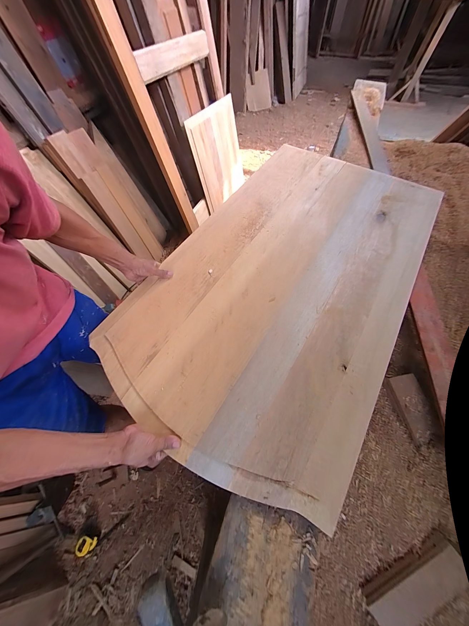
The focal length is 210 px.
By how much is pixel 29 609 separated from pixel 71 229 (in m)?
1.107

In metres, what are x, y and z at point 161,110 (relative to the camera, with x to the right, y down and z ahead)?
(-0.404, -1.117, 1.145)

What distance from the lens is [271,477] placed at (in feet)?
1.357

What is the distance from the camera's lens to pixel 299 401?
1.553 feet

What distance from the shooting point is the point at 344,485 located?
1.322ft

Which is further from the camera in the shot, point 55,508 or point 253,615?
point 55,508

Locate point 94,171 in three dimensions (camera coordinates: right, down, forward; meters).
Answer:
(-0.758, -0.764, 1.123)

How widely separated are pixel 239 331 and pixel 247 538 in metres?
0.411

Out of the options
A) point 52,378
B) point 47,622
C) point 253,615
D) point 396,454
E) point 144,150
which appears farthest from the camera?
point 144,150

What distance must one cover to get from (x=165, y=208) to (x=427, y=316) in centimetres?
169.1

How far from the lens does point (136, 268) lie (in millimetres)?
582

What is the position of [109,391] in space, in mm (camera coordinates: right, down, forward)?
(-623, 392, 1031)

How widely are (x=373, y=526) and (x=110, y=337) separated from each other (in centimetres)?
81.8

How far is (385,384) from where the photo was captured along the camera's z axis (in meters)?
0.624

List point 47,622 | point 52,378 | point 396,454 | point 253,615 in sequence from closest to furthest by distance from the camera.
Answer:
point 253,615
point 52,378
point 396,454
point 47,622

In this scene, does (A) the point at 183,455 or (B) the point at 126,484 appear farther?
(B) the point at 126,484

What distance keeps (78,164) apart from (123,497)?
1.590 metres

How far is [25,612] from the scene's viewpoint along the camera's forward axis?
0.604m

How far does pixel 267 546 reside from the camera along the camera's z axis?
383 mm

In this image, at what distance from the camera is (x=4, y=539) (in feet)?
2.209

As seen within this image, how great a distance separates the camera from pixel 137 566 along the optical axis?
74.5cm

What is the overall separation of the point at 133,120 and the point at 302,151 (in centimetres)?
102.9

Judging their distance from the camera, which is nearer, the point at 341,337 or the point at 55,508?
the point at 341,337
